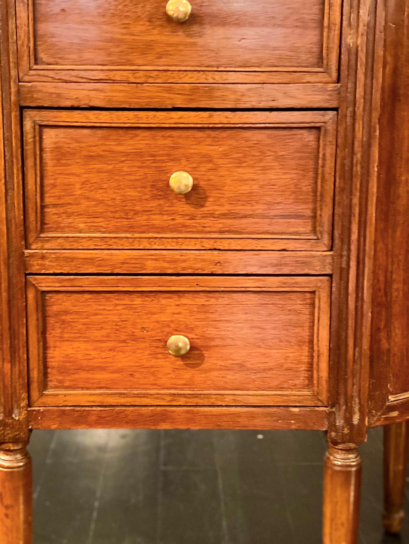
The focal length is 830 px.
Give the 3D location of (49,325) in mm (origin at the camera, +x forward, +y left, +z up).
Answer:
(1095, 204, -70)

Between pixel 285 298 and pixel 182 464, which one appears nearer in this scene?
pixel 285 298

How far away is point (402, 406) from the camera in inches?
45.7

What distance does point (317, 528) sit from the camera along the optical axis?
162 cm

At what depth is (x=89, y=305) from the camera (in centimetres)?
109

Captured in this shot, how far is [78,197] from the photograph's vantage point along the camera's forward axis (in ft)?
3.45

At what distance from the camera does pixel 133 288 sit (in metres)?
1.08

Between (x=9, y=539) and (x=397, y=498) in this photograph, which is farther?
(x=397, y=498)

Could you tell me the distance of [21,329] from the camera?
3.57 ft

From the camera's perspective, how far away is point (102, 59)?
1007 mm

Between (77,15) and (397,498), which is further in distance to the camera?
(397,498)

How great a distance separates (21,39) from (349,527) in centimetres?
77

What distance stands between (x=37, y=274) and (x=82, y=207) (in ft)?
0.35

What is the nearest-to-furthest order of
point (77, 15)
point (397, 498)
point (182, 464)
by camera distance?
point (77, 15) < point (397, 498) < point (182, 464)

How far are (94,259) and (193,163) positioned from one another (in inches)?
6.9

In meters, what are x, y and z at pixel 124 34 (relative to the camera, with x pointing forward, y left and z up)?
(1.00, 0.10, 0.29)

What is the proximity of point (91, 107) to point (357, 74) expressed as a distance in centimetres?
33

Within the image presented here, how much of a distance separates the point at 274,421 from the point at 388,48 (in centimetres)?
50

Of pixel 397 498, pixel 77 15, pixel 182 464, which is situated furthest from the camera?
pixel 182 464

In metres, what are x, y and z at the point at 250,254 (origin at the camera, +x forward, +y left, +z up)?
(1.07, -0.06, 0.02)

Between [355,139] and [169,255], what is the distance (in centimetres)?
28

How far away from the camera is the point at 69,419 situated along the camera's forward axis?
1.12m

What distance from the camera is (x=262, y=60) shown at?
3.33 feet
